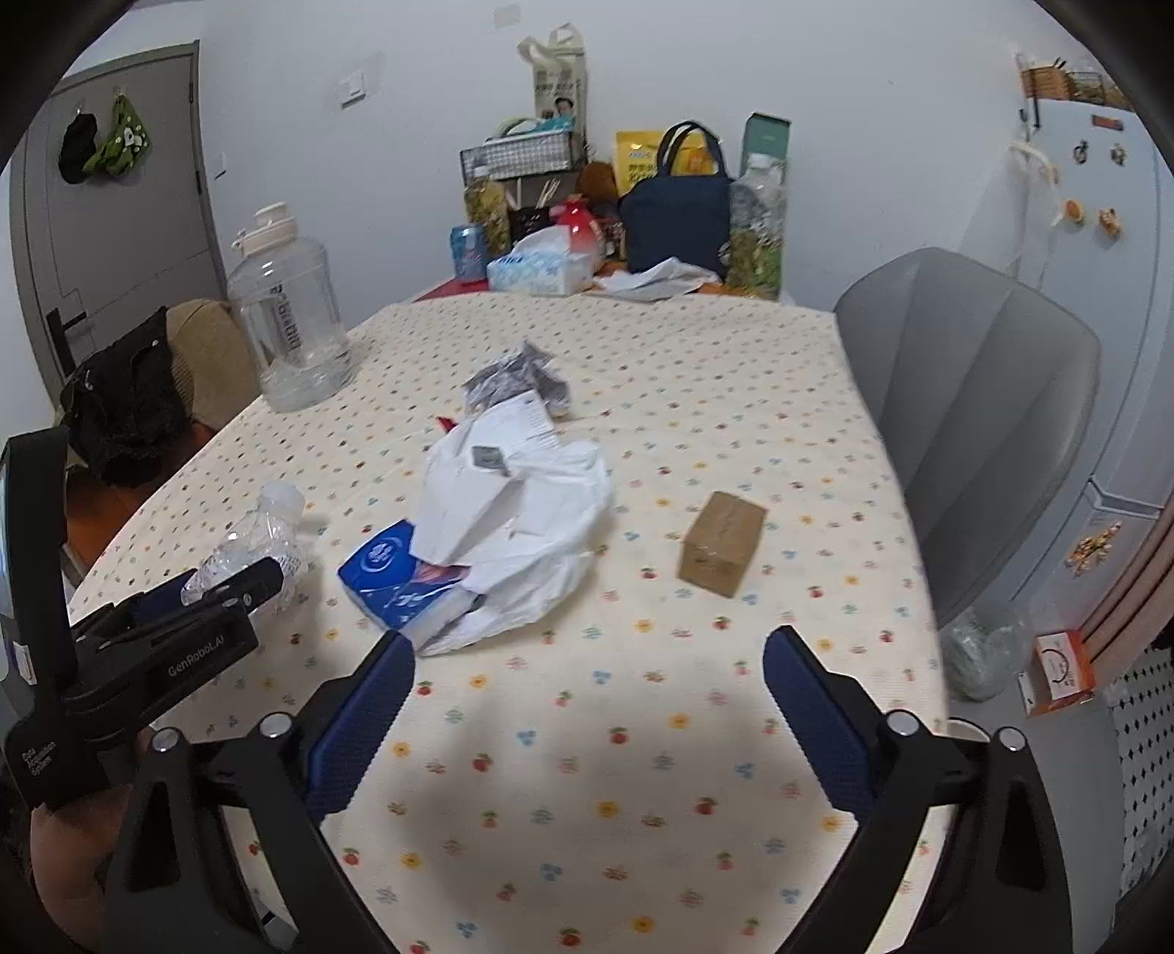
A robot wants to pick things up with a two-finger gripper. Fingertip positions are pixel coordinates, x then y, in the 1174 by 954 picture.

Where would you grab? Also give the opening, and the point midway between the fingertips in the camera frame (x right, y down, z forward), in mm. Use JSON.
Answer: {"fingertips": [[676, 534], [771, 571]], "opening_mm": 56, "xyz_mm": [72, 26, 228]}

